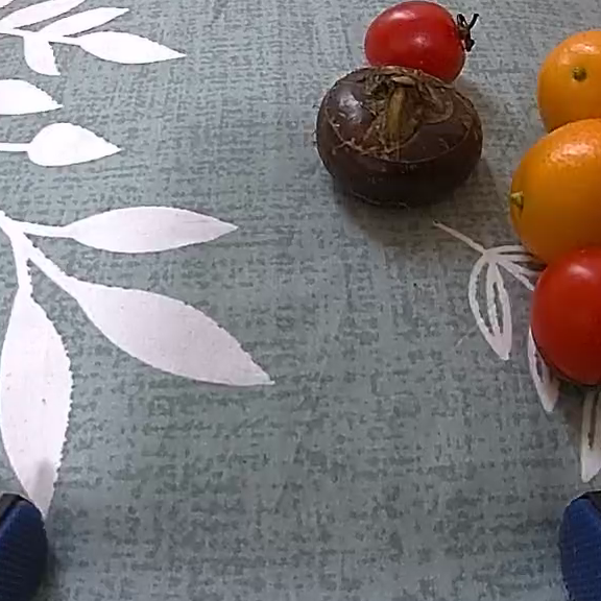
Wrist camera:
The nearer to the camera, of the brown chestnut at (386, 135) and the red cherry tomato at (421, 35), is the brown chestnut.
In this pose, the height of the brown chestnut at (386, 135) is 2.4 cm.
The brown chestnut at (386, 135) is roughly 4.0 cm across.
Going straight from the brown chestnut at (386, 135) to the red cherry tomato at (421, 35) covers 4.8 cm.
